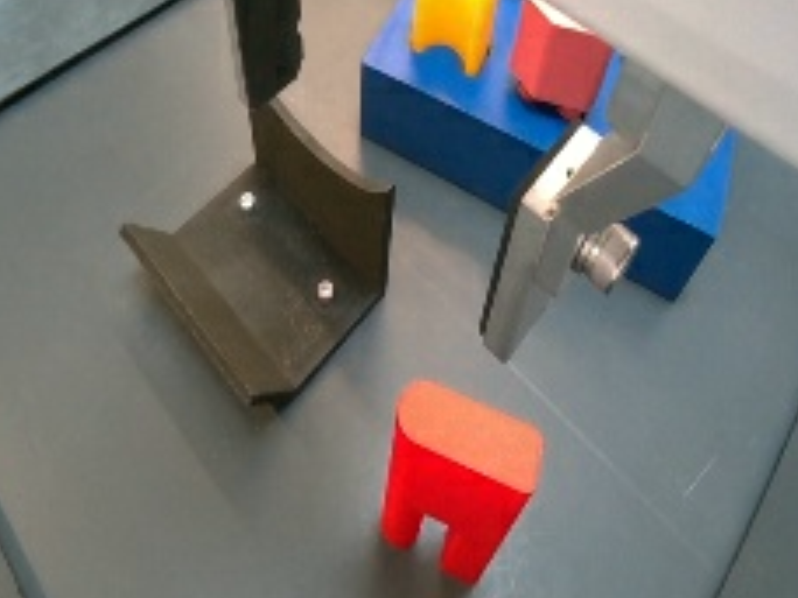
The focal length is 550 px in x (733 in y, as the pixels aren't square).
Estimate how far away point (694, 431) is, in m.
0.30
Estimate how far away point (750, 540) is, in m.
0.27
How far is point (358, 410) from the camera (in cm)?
30.9
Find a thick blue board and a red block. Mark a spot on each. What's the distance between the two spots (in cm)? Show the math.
Thick blue board: at (477, 134), depth ≈ 34.9 cm
Red block: at (460, 463), depth ≈ 19.2 cm
Difference across the image ≈ 12.8 cm
Depth difference = 34.9 - 19.2 = 15.7 cm
Total distance = √(difference across the image² + depth difference²) = √(12.8² + 15.7²) = 20.3 cm
